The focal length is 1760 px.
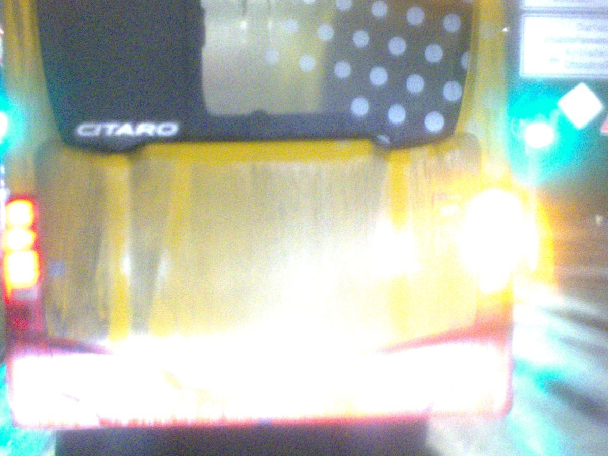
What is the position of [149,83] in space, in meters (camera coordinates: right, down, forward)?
(-0.71, -0.66, 8.06)

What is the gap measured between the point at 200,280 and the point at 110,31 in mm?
1199

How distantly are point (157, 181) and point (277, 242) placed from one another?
0.62 m

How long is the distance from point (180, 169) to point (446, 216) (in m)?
1.24

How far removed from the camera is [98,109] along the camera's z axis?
8095mm

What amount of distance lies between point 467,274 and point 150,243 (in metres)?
1.47

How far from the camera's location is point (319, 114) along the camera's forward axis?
817 cm

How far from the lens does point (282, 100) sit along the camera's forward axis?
26.5 ft

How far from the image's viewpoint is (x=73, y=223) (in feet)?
26.5

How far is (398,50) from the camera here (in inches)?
320

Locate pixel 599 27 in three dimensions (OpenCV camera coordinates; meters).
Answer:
(5.15, -3.48, 30.81)

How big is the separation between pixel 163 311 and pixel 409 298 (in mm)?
1137

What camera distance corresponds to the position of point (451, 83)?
8.25 metres

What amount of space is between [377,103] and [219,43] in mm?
777

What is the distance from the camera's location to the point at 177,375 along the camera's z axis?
8110 millimetres

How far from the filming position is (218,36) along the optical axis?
8063 mm

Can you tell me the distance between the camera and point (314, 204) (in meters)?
8.11

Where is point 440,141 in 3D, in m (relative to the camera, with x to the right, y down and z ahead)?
(0.64, -0.40, 8.20)
